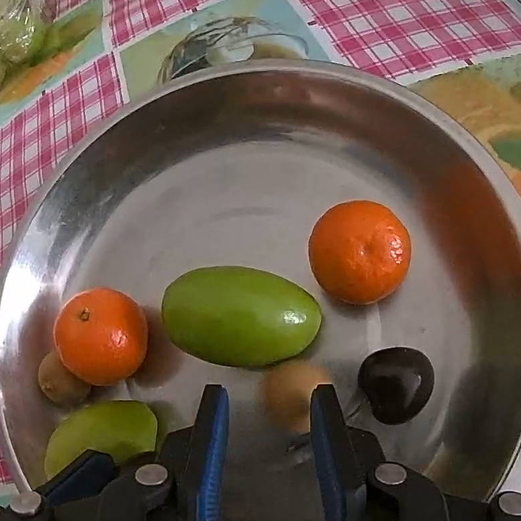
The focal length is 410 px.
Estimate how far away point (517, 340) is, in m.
0.121
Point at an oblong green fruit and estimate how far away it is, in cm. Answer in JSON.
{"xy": [231, 316], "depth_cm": 13.9}
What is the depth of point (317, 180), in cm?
17.6
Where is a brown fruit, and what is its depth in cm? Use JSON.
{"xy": [60, 386], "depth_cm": 16.3}
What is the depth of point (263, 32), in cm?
20.9
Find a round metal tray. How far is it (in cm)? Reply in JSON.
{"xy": [224, 168], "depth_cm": 18.8}
